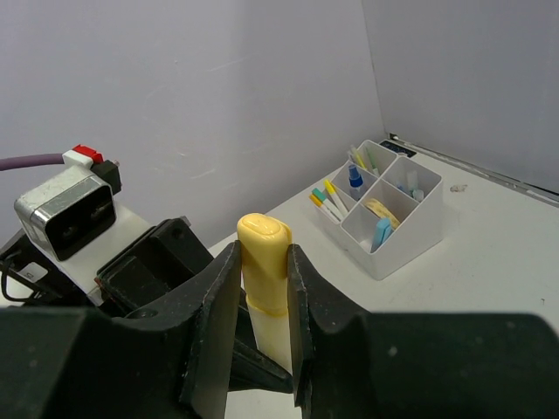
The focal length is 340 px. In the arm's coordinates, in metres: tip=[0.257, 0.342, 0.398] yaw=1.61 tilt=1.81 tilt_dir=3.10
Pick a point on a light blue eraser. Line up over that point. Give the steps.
Light blue eraser: at (382, 231)
Going straight down, the gripper lands at: (265, 252)
Gap right in the picture ~ 0.078 m
Gap up in the picture ~ 0.281 m
Picture right, in the arm's axes = (cos(yaw), sin(yaw)) = (cos(1.61), sin(1.61)) = (-0.039, 0.999)
Picture up, in the arm's axes = (-sin(yaw), cos(yaw)) = (-0.999, -0.039)
Move = gap right * picture right + gap up * picture up = 0.078 * (-0.039, 0.999) + 0.281 * (-0.999, -0.039) = (-0.284, 0.067) m
Target = tip + move = (0.257, 0.342) + (-0.284, 0.067) = (-0.027, 0.409) m
Distance to move = sqrt((-0.284)**2 + 0.067**2) = 0.292 m
Lined up already (within 0.02 m)? 0.292 >= 0.02, so no
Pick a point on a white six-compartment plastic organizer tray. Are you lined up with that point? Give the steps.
White six-compartment plastic organizer tray: at (408, 231)
Going straight down, the gripper lands at: (265, 252)
Gap right in the picture ~ 0.118 m
Gap up in the picture ~ 0.300 m
Picture right, in the arm's axes = (cos(yaw), sin(yaw)) = (cos(1.61), sin(1.61)) = (-0.039, 0.999)
Picture up, in the arm's axes = (-sin(yaw), cos(yaw)) = (-0.999, -0.039)
Move = gap right * picture right + gap up * picture up = 0.118 * (-0.039, 0.999) + 0.300 * (-0.999, -0.039) = (-0.304, 0.106) m
Target = tip + move = (0.257, 0.342) + (-0.304, 0.106) = (-0.047, 0.448) m
Distance to move = sqrt((-0.304)**2 + 0.106**2) = 0.322 m
Lined up (within 0.02 m)? 0.322 >= 0.02, so no
